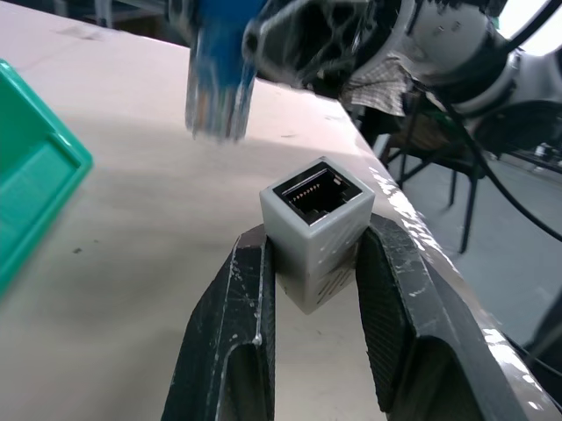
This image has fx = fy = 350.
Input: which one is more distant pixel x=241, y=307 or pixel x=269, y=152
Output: pixel x=269, y=152
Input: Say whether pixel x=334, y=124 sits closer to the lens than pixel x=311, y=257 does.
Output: no
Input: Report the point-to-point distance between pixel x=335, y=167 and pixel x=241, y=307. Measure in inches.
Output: about 1.6 inches
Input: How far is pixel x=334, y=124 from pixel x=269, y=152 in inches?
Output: about 6.0 inches
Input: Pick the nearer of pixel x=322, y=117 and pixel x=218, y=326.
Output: pixel x=218, y=326
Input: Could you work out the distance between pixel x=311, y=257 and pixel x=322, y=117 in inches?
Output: about 16.4 inches
